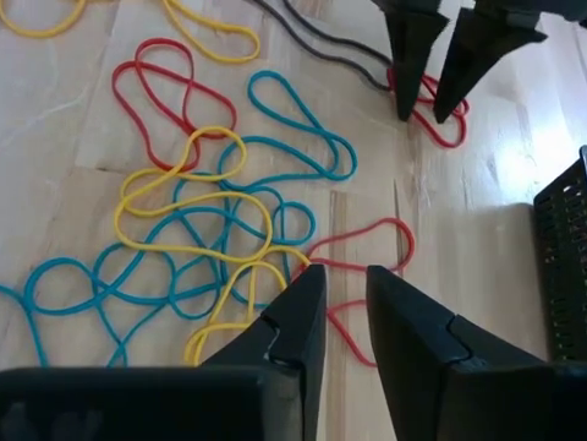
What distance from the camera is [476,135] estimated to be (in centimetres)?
28.6

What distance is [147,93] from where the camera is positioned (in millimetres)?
216

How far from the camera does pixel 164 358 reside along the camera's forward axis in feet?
0.58

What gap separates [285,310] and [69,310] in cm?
13.3

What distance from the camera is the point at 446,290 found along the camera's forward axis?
0.768 feet

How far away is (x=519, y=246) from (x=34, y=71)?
0.30 metres

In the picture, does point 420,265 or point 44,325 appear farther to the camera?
point 420,265

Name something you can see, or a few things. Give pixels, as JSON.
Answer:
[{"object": "red band", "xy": [439, 126]}]

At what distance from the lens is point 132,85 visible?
21.5 centimetres

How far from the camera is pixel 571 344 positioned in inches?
8.90

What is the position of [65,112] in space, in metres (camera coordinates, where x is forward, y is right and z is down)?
(0.200, -0.111, -0.053)

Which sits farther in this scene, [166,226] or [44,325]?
[166,226]

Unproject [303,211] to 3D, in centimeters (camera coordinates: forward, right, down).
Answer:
(22.2, 0.6, -0.5)

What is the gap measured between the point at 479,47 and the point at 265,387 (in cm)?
25.3

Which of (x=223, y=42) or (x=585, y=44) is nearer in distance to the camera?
(x=223, y=42)

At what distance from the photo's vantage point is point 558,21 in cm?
38.2

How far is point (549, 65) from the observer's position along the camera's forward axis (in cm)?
34.9

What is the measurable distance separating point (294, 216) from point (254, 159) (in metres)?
0.04
